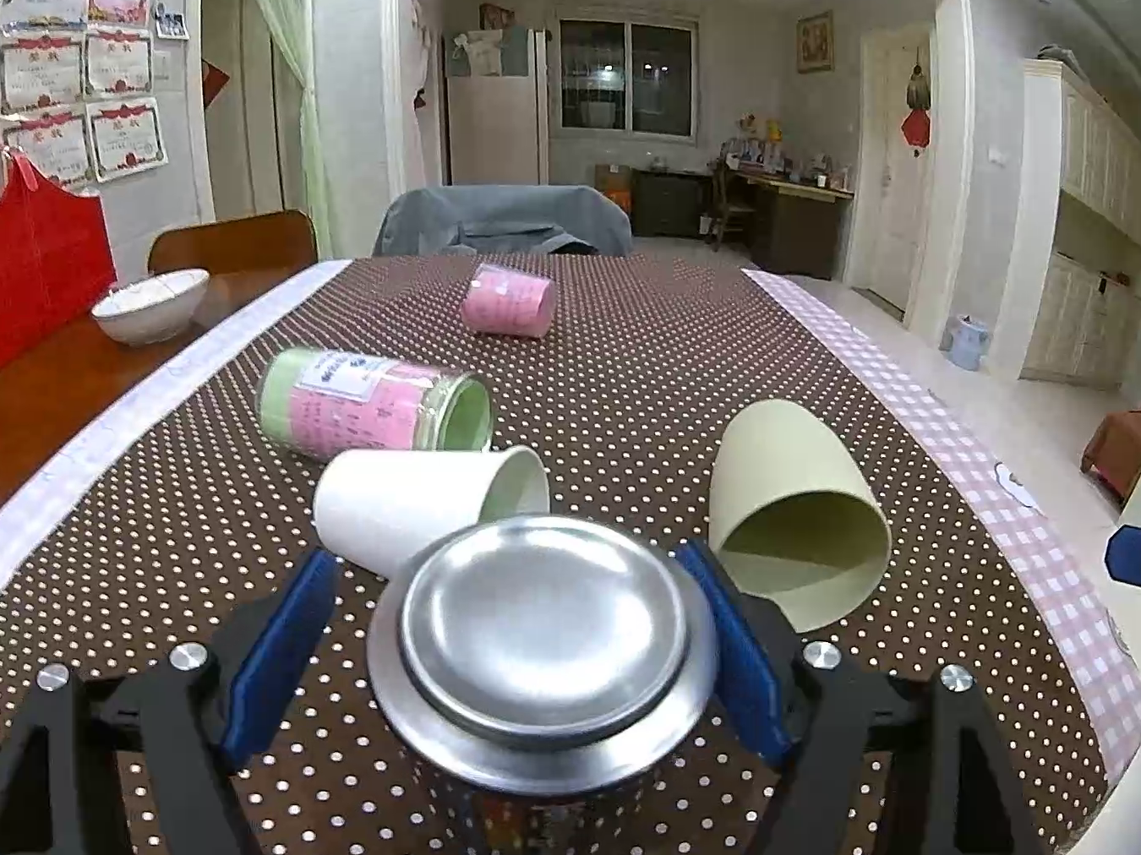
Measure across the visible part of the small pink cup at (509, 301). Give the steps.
Physical size ≈ 5.9 cm
Edge pixels: (502, 334), (517, 271)
Size in the image = √((517 - 502)² + (334 - 271)²) = 65 px
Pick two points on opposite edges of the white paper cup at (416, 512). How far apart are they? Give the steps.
Physical size ≈ 10.4 cm
Edge pixels: (313, 515), (547, 510)
Size in the image = √((547 - 313)² + (515 - 510)²) = 234 px
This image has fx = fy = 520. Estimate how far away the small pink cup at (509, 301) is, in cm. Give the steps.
Distance from the camera = focal length · physical size / size in the image = 520 · 5.9 / 65 = 47.2 cm
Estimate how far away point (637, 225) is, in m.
4.45
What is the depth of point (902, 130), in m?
2.48
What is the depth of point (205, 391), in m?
0.41
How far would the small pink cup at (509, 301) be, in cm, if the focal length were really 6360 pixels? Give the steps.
Distance from the camera = focal length · physical size / size in the image = 6360 · 5.9 / 65 = 577.3 cm
